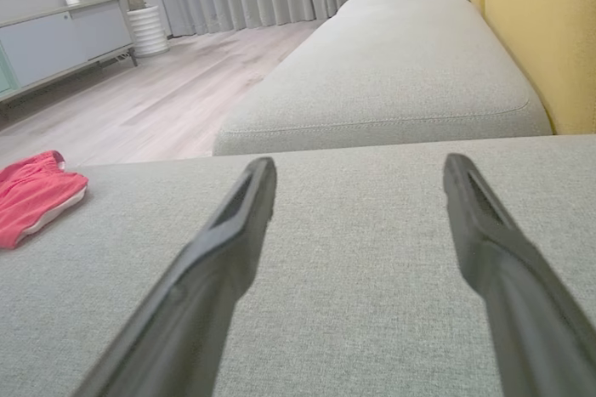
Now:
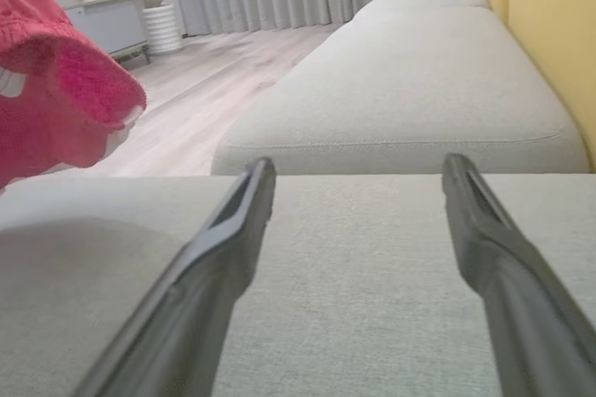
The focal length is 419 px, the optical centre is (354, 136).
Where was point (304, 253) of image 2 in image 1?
[306, 203]
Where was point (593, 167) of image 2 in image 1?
[555, 133]
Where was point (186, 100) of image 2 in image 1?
[177, 99]
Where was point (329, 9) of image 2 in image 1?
[313, 5]
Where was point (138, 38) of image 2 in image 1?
[124, 41]
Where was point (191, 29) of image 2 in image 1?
[176, 30]
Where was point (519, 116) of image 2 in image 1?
[489, 93]
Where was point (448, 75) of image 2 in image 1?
[426, 60]
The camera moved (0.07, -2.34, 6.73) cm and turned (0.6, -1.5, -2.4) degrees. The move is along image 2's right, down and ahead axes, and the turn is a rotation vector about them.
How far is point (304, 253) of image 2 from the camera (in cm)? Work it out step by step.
In image 1: (306, 203)
Lens distortion: small
Corrected for the turn = (306, 203) rotated by (-0.6, 1.5, 2.4) degrees = (314, 205)
Disparity in y = 205 - 253 = -48 px
Pixels from centre = 205 - 136 = 69 px
Depth = (focal length * move down - pixels from centre * move ahead) / disparity = (419 * (-2.34) - 69 * 6.73) / (-48) = (-980.46 - 464.37) / (-48) = -1444.83 / (-48) = 30.1 cm
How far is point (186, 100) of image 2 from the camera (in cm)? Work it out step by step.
In image 1: (177, 99)
Lens distortion: small
Corrected for the turn = (177, 99) rotated by (-0.6, 1.5, 2.4) degrees = (192, 97)
Disparity in x = 192 - 186 = 6 px, too small to triangulate
Depth by eye ~ 212.1 cm
